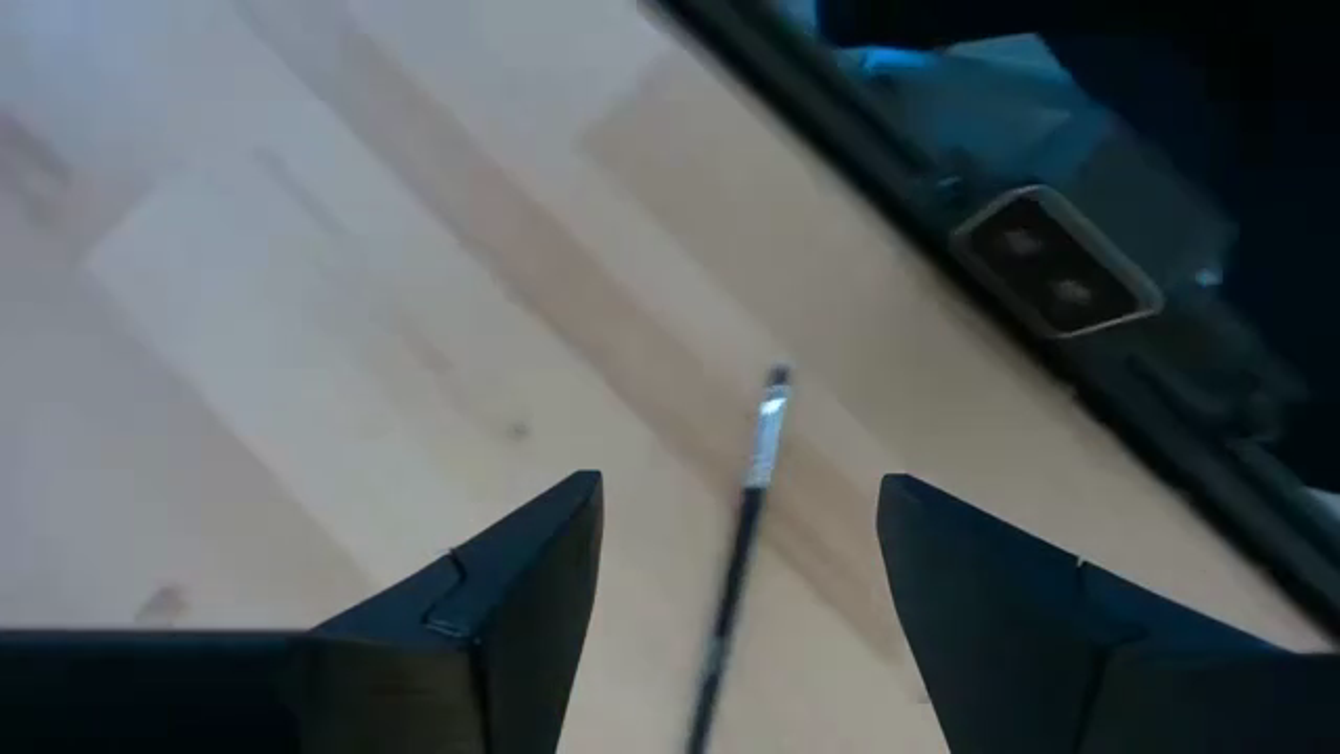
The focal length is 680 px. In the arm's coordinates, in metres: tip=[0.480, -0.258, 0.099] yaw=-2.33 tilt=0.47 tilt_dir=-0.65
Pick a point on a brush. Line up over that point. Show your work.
Brush: at (738, 549)
Where the gripper would land: (729, 484)
Gap right in the image ~ 0.002 m
Gap up in the image ~ -0.019 m
Image right, in the arm's axes = (cos(yaw), sin(yaw)) = (cos(-2.33), sin(-2.33)) = (-0.688, -0.725)
Image up, in the arm's axes = (-sin(yaw), cos(yaw)) = (0.725, -0.688)
Move = gap right * image right + gap up * image up = 0.002 * (-0.688, -0.725) + (-0.019) * (0.725, -0.688) = (-0.015, 0.012) m
New position = tip + move = (0.480, -0.258) + (-0.015, 0.012) = (0.465, -0.246) m
Distance to move = sqrt((-0.015)**2 + 0.012**2) = 0.019 m
Lined up before moving (within 0.02 m)? 0.019 < 0.02, so yes
